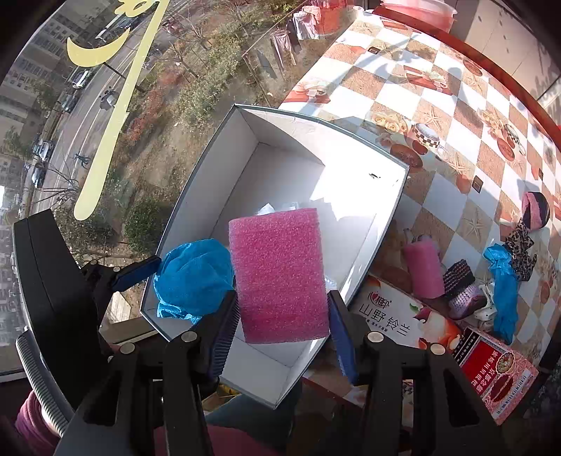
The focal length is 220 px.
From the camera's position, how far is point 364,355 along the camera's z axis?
0.228 ft

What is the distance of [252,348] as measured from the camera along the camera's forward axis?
0.28 metres

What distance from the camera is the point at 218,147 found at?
0.23 metres

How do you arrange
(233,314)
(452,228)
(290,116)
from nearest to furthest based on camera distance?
(233,314) → (290,116) → (452,228)

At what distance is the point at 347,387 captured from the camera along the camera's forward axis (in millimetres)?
252

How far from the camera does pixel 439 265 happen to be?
20.4 cm

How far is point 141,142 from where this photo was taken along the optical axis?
1.07 meters

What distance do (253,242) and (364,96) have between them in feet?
1.04

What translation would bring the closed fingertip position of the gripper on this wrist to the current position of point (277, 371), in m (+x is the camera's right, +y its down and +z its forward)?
(-0.009, 0.139, 0.121)

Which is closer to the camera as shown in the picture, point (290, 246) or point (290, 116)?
point (290, 246)

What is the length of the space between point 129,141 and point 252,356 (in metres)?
1.50

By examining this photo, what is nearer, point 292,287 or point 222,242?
point 292,287

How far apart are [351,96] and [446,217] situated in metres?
0.23

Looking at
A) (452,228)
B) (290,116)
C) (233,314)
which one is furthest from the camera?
(452,228)

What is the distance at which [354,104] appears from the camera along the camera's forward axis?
0.28 metres

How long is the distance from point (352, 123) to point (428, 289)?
24.9 centimetres

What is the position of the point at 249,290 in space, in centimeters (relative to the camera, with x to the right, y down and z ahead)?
(-1.7, 2.6, 10.9)

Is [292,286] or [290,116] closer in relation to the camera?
[292,286]

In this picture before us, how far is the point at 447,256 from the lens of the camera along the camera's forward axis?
0.23 m

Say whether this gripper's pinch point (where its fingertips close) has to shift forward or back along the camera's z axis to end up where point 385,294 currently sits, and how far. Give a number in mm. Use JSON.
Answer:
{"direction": "forward", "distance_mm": 67}

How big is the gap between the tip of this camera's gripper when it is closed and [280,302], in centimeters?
2.2

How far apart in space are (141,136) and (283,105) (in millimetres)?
1280

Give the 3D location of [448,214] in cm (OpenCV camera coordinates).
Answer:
(23.4, -3.5, 23.8)

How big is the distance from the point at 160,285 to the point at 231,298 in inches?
3.59

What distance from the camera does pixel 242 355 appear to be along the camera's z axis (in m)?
0.25

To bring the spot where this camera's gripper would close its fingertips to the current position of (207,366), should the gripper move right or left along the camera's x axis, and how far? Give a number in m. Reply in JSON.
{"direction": "left", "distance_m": 0.028}

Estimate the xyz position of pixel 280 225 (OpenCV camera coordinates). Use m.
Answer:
(-0.001, -0.007, 0.108)
